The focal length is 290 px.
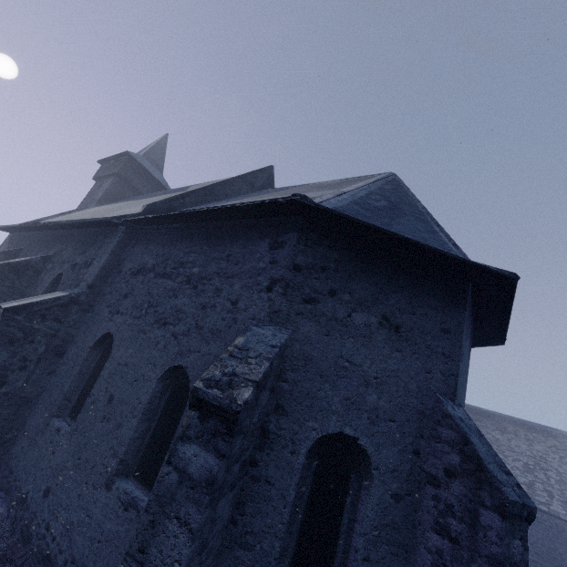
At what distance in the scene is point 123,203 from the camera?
15462 millimetres

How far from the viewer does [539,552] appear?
19434 millimetres

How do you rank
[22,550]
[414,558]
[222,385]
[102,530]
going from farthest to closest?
[22,550], [102,530], [414,558], [222,385]

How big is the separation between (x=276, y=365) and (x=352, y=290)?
6.23ft

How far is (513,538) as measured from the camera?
3.55 meters

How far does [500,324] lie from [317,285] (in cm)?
461

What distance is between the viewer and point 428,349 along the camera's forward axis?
16.3 feet

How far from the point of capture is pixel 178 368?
18.0ft

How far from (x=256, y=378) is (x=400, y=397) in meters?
2.51

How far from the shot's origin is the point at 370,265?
530 cm

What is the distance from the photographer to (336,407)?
4.50 metres

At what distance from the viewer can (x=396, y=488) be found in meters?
4.29

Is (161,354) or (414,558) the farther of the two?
(161,354)

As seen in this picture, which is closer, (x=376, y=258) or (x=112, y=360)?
(x=376, y=258)

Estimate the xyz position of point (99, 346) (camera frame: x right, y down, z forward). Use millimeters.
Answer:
(-4562, 1569, 7206)

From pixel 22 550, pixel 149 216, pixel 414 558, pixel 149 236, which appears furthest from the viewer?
pixel 149 236

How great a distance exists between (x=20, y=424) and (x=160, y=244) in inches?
213

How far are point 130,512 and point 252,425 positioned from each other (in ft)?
8.21

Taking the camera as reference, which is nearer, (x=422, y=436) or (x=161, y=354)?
(x=422, y=436)

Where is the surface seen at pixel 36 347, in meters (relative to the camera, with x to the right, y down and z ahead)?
(-6.09, 1.58, 7.12)

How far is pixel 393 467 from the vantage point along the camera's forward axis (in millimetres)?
4365

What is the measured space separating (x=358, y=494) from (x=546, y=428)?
3275cm

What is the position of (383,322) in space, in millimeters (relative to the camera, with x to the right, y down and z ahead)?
(1706, 658, 5013)
